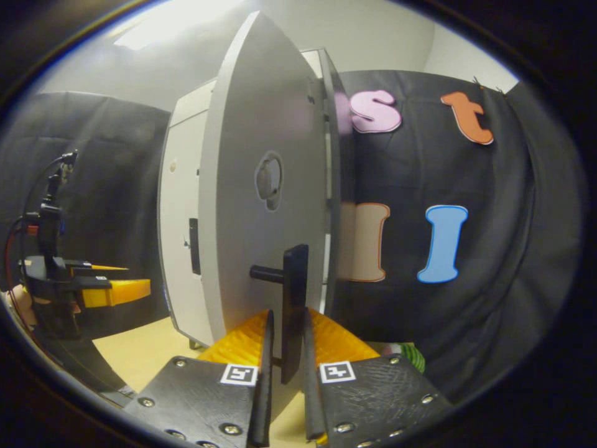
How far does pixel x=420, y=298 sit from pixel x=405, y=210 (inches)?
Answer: 11.4 in
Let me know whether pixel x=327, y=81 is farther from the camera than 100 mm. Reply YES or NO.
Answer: YES
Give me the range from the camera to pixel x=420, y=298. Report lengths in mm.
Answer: 456 mm
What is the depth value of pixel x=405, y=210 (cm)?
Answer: 46.3 cm
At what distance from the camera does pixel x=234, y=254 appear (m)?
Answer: 0.117 m
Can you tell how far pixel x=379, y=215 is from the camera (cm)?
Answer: 49.0 cm
